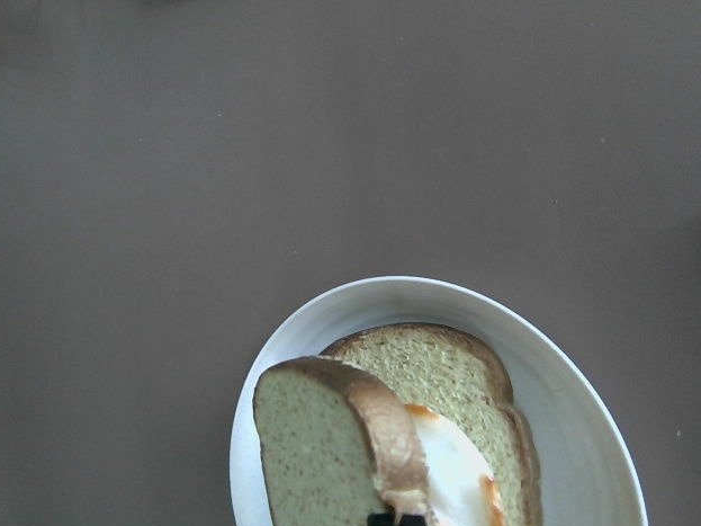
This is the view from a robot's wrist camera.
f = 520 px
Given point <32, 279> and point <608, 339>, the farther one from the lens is point <32, 279>.
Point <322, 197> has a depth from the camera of 293 mm.
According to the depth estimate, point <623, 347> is 216 mm from the camera.
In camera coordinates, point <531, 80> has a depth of 236 mm.
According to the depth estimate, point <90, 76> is 407 mm from the camera.
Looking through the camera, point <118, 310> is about 381 mm away.
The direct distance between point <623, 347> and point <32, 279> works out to 445 mm.
